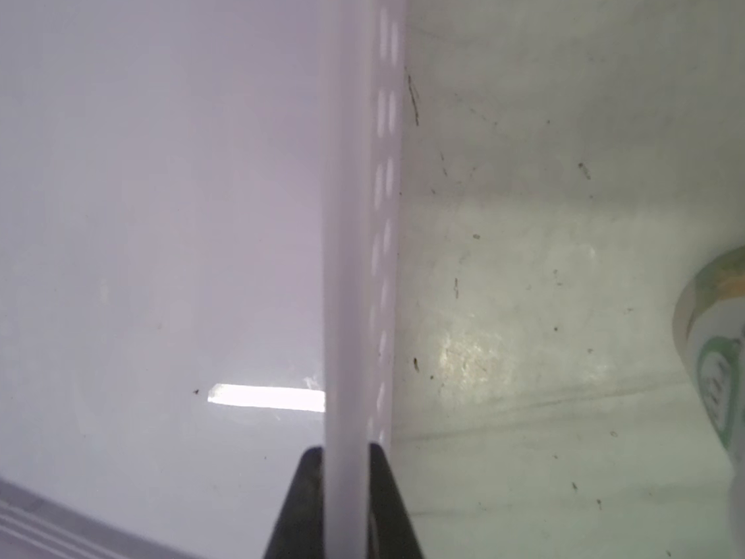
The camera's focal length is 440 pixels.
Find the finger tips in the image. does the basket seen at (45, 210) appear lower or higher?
Higher.
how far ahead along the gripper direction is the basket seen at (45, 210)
About 9.7 cm.
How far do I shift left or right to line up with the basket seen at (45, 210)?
12.1 cm to the left.
